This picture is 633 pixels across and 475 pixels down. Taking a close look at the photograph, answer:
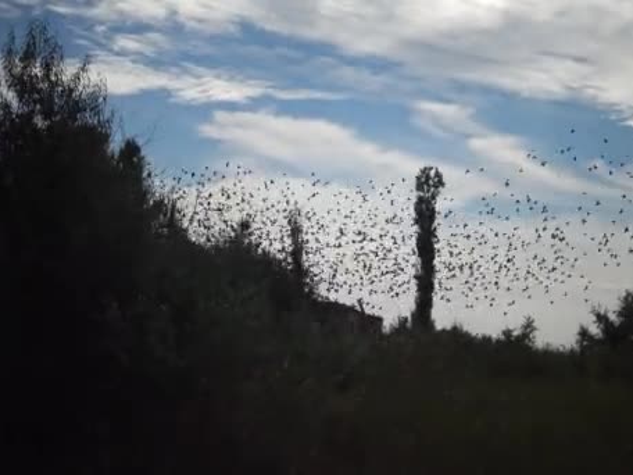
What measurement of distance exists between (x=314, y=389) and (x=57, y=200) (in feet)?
13.9

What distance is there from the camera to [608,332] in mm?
27821

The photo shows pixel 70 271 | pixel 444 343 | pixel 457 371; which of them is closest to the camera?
pixel 70 271

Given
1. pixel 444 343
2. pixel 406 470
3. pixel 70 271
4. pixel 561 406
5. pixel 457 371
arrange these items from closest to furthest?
1. pixel 70 271
2. pixel 406 470
3. pixel 561 406
4. pixel 457 371
5. pixel 444 343

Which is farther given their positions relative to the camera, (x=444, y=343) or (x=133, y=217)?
(x=444, y=343)

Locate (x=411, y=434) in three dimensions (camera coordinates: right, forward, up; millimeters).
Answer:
(1507, 13052, -3113)

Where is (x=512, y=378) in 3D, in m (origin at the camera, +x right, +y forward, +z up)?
(4.96, 20.74, -3.56)

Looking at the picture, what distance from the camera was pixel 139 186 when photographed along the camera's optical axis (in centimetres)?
1100

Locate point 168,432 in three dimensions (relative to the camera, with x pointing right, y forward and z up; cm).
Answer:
(-177, 992, -234)

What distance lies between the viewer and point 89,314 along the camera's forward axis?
31.4 feet

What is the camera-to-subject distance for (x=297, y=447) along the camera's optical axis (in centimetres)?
1093

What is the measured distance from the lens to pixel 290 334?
583 inches

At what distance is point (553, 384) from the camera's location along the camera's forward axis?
64.5ft

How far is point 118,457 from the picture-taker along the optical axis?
9.65 metres

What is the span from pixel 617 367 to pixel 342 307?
26.1 feet

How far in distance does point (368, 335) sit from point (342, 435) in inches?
372

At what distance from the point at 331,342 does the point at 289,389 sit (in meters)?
6.32

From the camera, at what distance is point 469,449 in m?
12.6

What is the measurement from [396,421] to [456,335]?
13.0 meters

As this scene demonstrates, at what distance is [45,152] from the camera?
1014cm

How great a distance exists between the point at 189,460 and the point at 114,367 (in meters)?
1.48

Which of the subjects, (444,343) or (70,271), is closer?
(70,271)

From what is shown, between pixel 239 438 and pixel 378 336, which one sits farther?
pixel 378 336
